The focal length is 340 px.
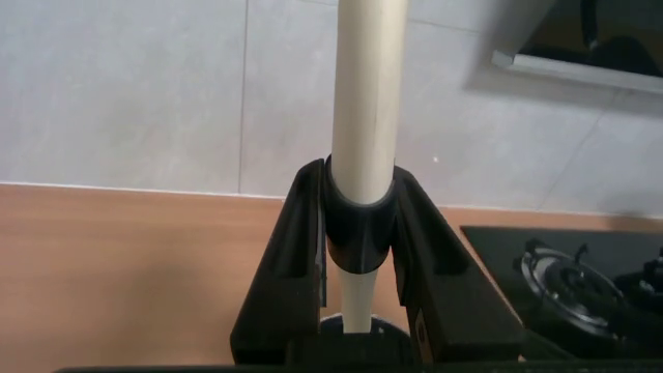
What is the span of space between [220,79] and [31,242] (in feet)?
1.344

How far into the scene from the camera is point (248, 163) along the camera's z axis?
75.8 centimetres

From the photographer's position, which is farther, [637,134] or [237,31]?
[637,134]

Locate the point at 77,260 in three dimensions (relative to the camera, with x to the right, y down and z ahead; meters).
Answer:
(-0.395, 0.111, 0.518)

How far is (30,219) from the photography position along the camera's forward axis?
556mm

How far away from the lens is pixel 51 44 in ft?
1.815

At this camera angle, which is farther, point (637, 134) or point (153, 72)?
point (637, 134)

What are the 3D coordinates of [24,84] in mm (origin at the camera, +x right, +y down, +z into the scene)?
(-539, -185, 584)

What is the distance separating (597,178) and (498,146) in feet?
1.153

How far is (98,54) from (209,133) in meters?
0.226

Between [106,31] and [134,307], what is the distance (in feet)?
1.478

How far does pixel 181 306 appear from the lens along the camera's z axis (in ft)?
1.649

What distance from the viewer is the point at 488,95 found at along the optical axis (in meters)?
0.646

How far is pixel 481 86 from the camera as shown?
0.634 metres

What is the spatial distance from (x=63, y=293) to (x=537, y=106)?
87.6 cm

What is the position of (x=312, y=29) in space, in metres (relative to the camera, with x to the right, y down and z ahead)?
(-0.032, -0.285, 0.596)

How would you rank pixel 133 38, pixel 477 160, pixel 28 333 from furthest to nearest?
pixel 477 160 → pixel 133 38 → pixel 28 333

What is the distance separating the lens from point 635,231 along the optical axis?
2.907 feet

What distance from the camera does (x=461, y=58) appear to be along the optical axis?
1.982ft

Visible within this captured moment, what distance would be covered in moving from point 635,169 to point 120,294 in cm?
114.4

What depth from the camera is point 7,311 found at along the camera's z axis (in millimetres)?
435

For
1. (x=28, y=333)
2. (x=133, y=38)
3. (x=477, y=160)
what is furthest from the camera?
(x=477, y=160)

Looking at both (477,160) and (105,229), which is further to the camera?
(477,160)
